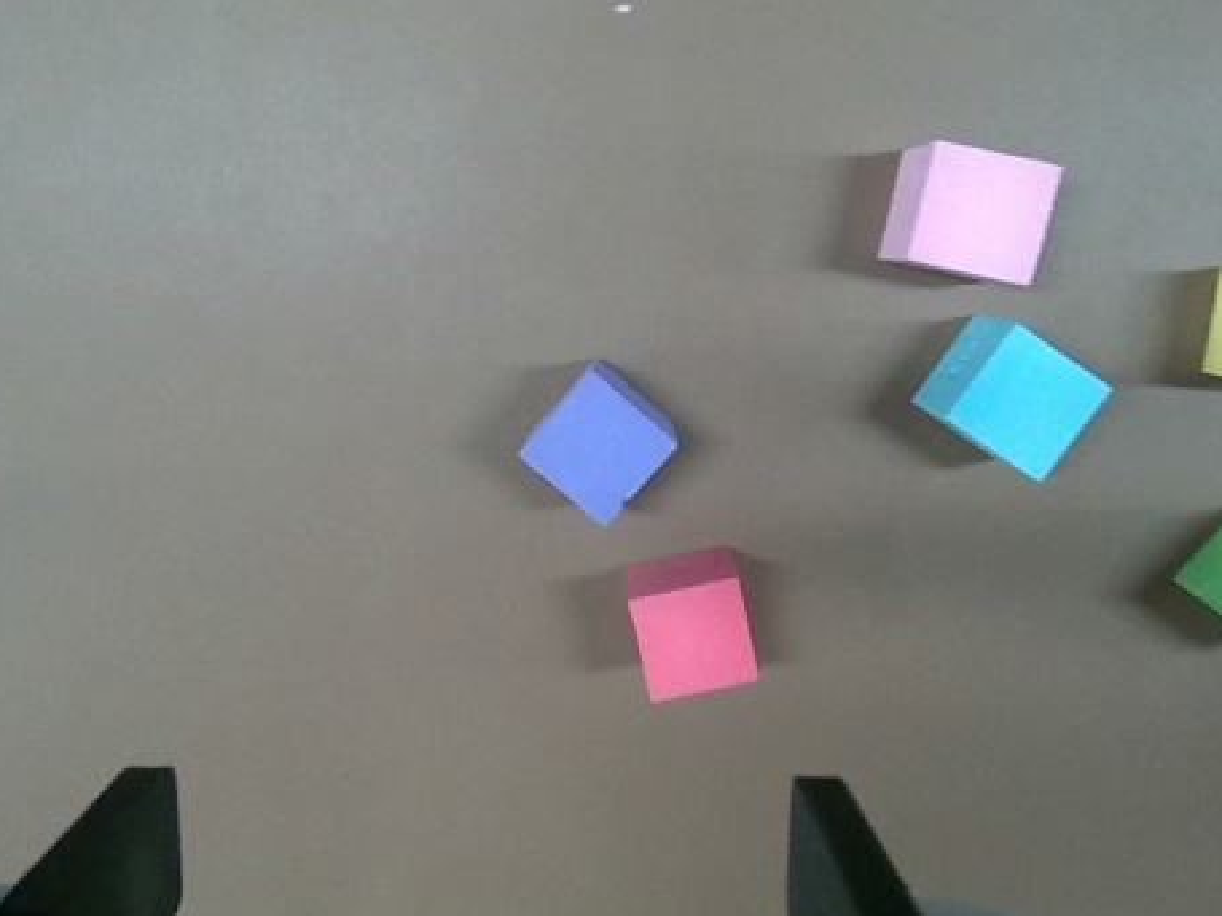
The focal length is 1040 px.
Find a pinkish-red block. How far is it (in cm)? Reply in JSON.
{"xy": [683, 600], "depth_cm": 55.0}
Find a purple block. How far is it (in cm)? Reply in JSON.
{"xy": [968, 210], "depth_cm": 51.0}
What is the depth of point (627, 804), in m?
0.637
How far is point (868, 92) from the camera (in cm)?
55.8
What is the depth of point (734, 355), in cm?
58.6
